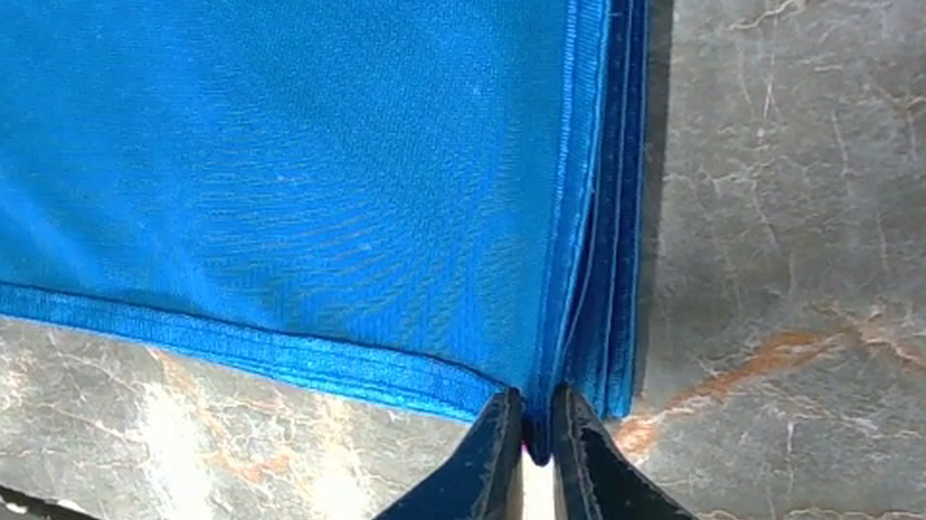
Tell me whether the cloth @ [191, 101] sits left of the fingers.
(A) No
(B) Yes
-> (B)
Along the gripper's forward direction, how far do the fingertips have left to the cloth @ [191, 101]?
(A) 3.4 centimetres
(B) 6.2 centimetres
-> (B)
